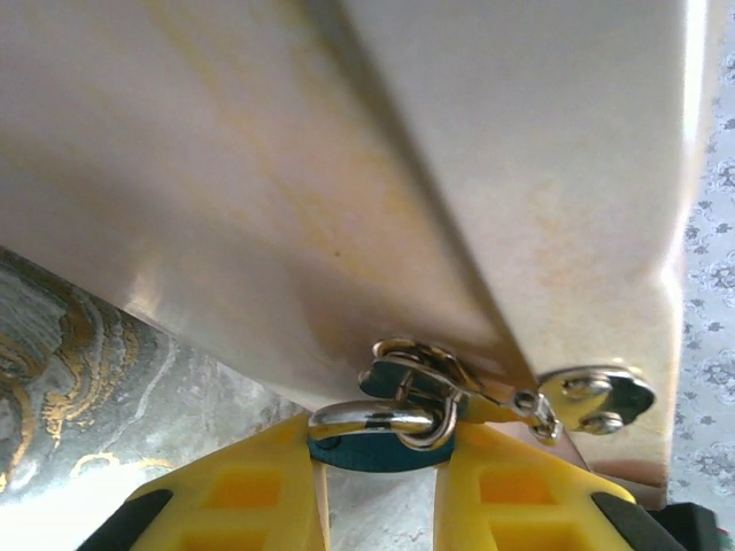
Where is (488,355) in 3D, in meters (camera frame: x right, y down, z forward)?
(0.017, 0.012, 0.068)

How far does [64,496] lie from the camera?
0.322 ft

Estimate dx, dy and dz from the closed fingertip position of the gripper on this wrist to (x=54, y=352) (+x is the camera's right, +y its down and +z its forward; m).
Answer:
(-0.069, -0.019, 0.002)

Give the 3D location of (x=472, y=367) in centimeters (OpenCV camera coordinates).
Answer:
(1.6, 1.5, 7.3)

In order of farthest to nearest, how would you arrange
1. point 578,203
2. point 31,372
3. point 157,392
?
1. point 157,392
2. point 31,372
3. point 578,203

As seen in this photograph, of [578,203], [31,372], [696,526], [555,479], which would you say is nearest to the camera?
[578,203]

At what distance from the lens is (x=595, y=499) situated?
0.199ft

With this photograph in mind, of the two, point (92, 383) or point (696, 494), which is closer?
point (92, 383)

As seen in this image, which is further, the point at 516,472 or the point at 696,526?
the point at 696,526

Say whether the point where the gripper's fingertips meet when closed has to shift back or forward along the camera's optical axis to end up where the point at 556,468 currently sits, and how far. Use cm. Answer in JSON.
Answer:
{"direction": "back", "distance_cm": 2.4}

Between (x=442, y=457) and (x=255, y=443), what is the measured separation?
0.108 feet

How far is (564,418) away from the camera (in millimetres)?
72

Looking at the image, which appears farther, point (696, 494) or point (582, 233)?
point (696, 494)

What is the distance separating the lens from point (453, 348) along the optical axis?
2.75 inches

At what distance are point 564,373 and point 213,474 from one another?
0.180 feet

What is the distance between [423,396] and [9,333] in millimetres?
82

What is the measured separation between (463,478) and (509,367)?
0.018 meters

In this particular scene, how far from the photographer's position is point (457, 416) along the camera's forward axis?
0.269 feet

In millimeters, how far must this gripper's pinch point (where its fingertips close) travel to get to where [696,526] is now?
114

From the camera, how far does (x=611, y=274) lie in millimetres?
48

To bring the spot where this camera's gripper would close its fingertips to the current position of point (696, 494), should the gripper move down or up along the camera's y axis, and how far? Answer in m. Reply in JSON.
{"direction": "down", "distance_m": 0.233}

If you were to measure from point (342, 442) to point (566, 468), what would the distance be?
3.6cm

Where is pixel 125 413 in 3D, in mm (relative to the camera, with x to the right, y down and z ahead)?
(-60, 33, 108)

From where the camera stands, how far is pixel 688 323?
21.07 inches

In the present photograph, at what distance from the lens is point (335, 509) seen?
18.0 cm

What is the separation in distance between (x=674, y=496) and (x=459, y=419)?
0.651 metres

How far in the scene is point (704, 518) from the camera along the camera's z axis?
13.8 centimetres
